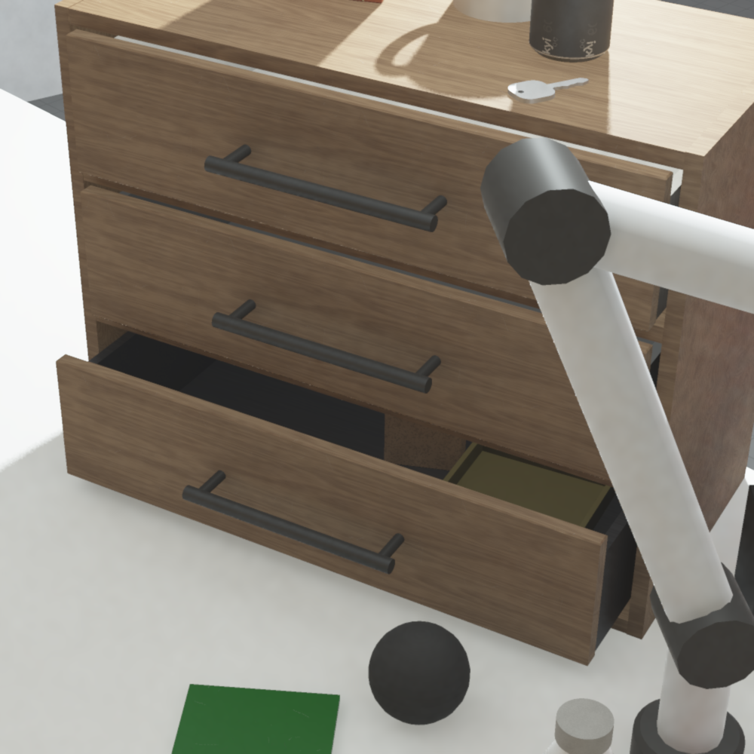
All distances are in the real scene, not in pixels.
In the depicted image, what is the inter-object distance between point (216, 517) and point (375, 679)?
224 millimetres

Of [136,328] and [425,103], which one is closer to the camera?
[425,103]

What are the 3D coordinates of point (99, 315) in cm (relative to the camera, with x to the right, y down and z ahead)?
(-21.0, -4.6, 128.6)

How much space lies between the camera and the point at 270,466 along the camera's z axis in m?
1.204

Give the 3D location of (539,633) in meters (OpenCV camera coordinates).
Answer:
(0.110, 0.174, 1.152)

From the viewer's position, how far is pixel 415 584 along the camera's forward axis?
46.80 inches

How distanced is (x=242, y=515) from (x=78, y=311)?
433mm

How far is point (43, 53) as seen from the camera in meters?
3.788

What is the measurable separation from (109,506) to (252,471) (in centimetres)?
15.3

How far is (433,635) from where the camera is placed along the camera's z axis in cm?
109.1

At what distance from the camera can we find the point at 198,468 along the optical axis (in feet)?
4.077

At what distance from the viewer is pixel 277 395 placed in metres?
1.414

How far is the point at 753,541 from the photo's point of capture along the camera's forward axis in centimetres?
117.7

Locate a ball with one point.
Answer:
(419, 672)

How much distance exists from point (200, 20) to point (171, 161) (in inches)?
3.86

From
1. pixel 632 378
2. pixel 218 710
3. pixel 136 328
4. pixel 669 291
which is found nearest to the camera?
pixel 632 378

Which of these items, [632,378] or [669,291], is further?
[669,291]

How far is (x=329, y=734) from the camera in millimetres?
1101
